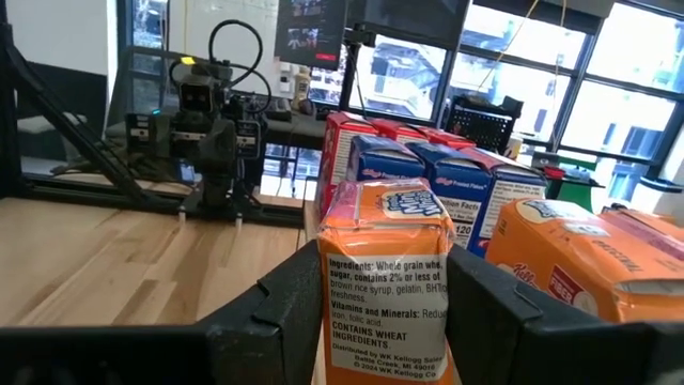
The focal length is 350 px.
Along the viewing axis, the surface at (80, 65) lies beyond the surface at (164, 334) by 10 feet.
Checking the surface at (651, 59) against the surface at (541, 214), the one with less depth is the surface at (541, 214).
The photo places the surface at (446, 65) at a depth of 12 feet.
